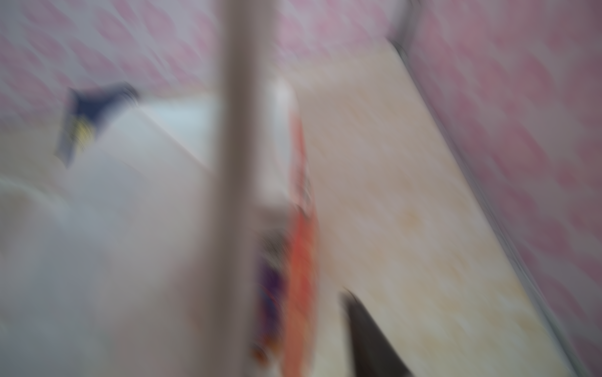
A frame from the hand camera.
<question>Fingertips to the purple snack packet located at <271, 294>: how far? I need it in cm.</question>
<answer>About 17.7 centimetres</answer>
